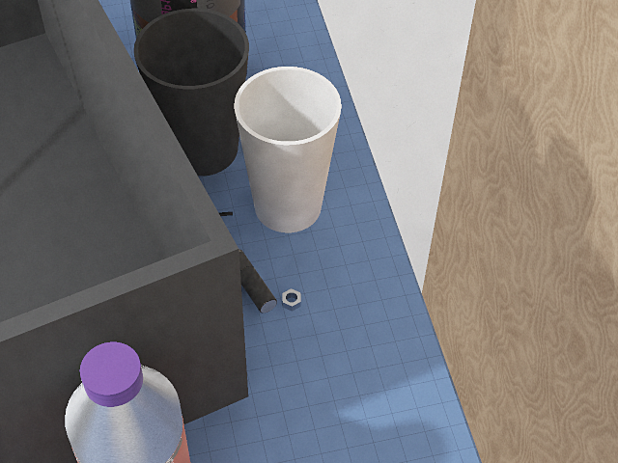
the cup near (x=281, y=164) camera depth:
70.9 centimeters
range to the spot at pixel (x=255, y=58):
89.3 centimeters
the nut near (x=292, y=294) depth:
74.8 centimeters
